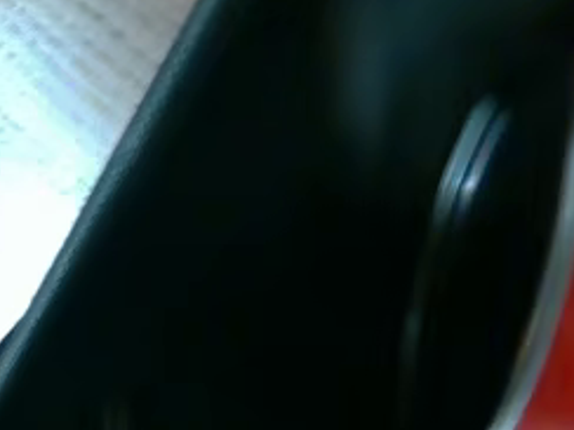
(1) What's the depth to the spot at pixel (394, 384)?
Solution: 15.7cm.
(2) Do you think the spot at pixel (396, 31) or the spot at pixel (568, 261) is closer to the camera?
Solution: The spot at pixel (568, 261) is nearer the lens.
(3) whether the spot at pixel (132, 351) is farther from the viewer than the spot at pixel (546, 400)
Reply YES or NO.
Solution: YES
(4) Say how far the spot at pixel (132, 351) is from the spot at pixel (568, 261).
Solution: I'd say 8.7cm.
